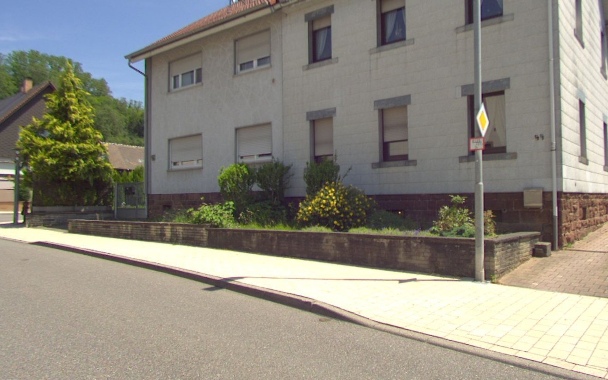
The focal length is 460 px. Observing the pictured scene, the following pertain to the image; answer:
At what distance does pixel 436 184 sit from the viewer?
11.3m

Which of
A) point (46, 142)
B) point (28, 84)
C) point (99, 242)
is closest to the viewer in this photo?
point (99, 242)

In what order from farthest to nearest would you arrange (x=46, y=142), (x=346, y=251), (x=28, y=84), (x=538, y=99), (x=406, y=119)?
(x=28, y=84) → (x=46, y=142) → (x=406, y=119) → (x=538, y=99) → (x=346, y=251)

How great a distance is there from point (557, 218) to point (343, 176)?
5.73 meters

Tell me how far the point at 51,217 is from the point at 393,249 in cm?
1704

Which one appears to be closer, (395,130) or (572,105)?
(572,105)

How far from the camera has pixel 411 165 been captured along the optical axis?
463 inches

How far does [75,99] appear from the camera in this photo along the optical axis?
2108 centimetres

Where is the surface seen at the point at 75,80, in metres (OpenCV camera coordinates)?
(-10.21, -4.76, 21.34)

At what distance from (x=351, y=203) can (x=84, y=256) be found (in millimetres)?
6586

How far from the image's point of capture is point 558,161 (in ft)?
30.9

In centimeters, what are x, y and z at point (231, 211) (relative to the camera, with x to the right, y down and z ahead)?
(-196, 57, 1270)

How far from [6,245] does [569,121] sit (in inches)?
628

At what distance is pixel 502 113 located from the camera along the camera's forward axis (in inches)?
426

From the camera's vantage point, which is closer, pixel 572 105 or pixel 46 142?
pixel 572 105

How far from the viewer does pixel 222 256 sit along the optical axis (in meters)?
10.5

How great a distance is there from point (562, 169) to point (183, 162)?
13.8 m

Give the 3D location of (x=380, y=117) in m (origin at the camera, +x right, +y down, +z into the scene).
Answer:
(2.09, -1.92, 12.48)

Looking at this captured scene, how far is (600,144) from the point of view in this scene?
13.4 metres

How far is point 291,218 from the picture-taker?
12918mm

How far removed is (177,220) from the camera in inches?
534

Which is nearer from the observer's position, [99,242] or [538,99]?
[538,99]

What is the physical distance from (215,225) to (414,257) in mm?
5939
